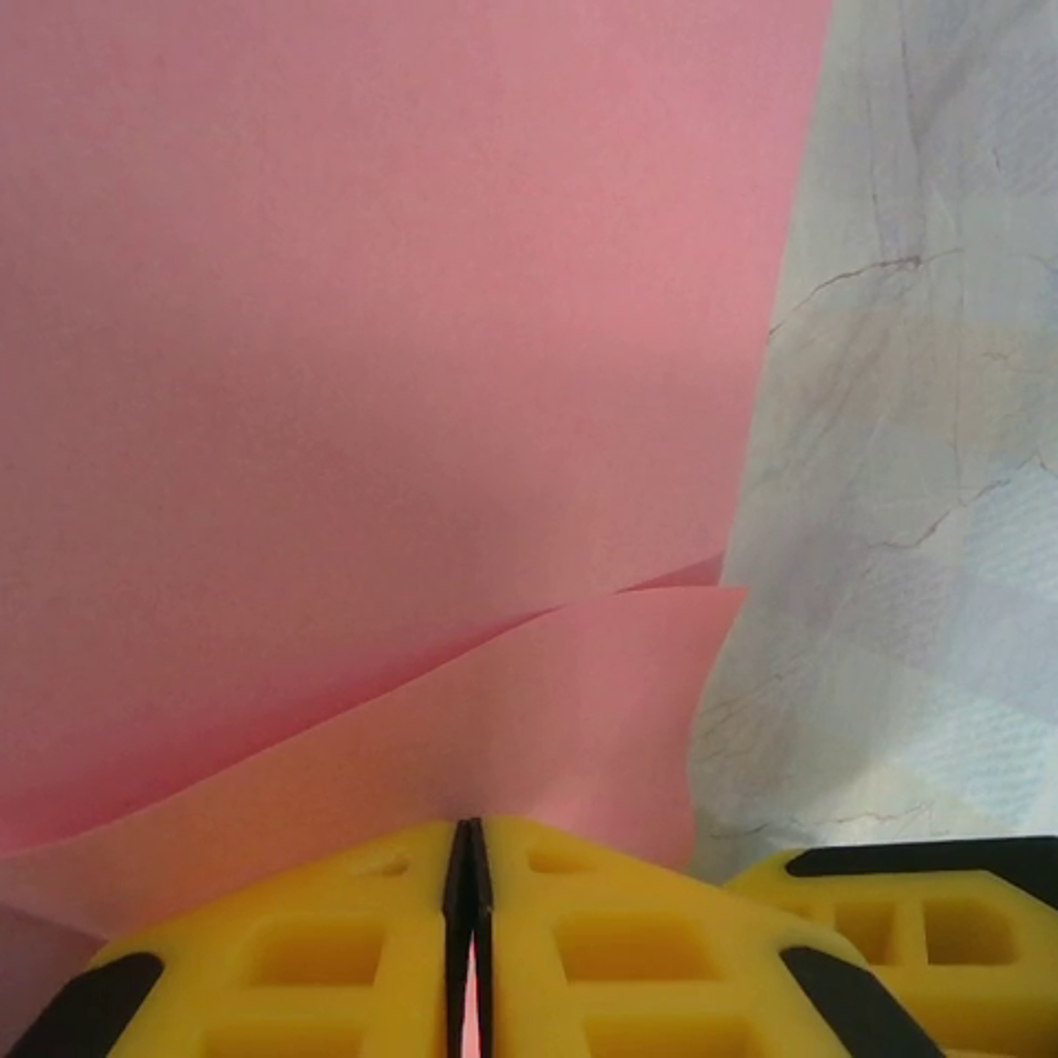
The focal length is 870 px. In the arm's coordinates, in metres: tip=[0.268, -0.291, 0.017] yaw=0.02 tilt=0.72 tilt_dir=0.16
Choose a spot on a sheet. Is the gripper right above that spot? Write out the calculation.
Sheet: at (252, 375)
Going straight down, the gripper lands at: (454, 851)
Offset right in the picture ≈ -0.019 m
Offset up in the picture ≈ 0.054 m
Picture right, in the arm's axes = (cos(yaw), sin(yaw)) = (cos(0.02), sin(0.02)) = (1.000, 0.020)
Picture up, in the arm's axes = (-sin(yaw), cos(yaw)) = (-0.020, 1.000)
Move = offset right × picture right + offset up × picture up = -0.019 × (1.000, 0.020) + 0.054 × (-0.020, 1.000) = (-0.020, 0.054) m
New position = tip + move = (0.268, -0.291) + (-0.020, 0.054) = (0.248, -0.237) m
Distance to move = √((-0.020)² + 0.054²) = 0.058 m
Lined up (within 0.02 m)? 0.058 ≥ 0.02, so no
